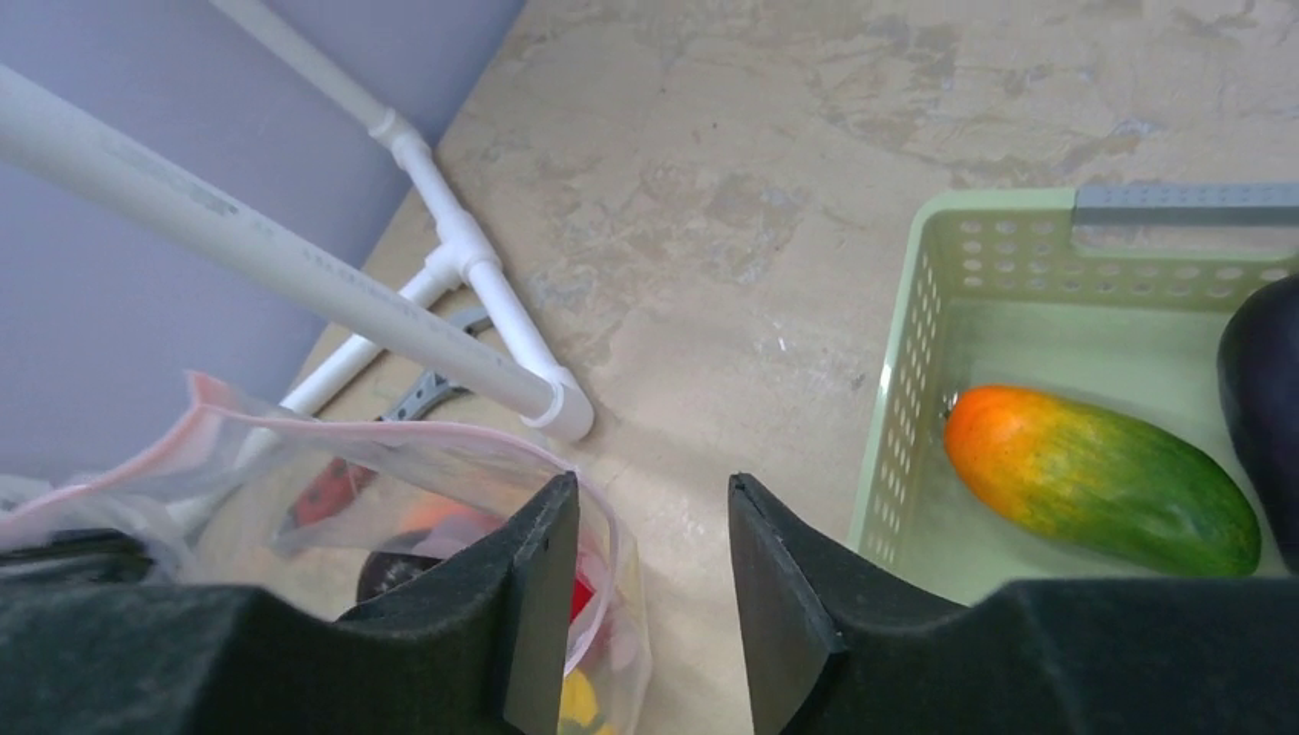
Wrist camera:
Measured against the orange-green fruit at (1080, 470), does the slanted white pipe at (566, 421) sit left or right in the frame?
=> left
Is the pale green basket at (1034, 310) down or up from the orange-green fruit at (1080, 470) as it appears in the image?
=> up
For the pale green basket at (1034, 310) to end up horizontally centred in the image, which way sideways does it need to move?
=> left
Considering only the vertical axis of the image, is the slanted white pipe at (566, 421) down or up from the pale green basket at (1034, 310)?
=> down
quick depth q: does the orange-green fruit at (1080, 470) need to go farther from the cam or closer to the cam to get to the slanted white pipe at (566, 421)?
=> farther
Is the orange-green fruit at (1080, 470) less than 100 millimeters in width? Answer yes or no.
=> Yes.
